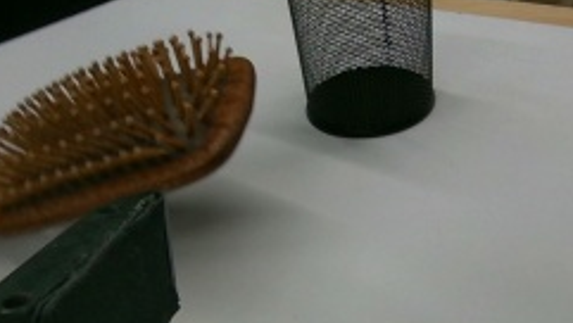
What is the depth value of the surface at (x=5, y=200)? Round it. roughly 23 cm
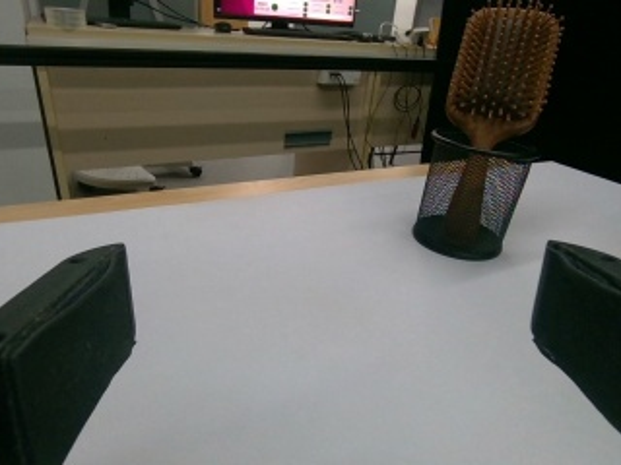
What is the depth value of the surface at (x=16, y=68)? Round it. roughly 109 cm
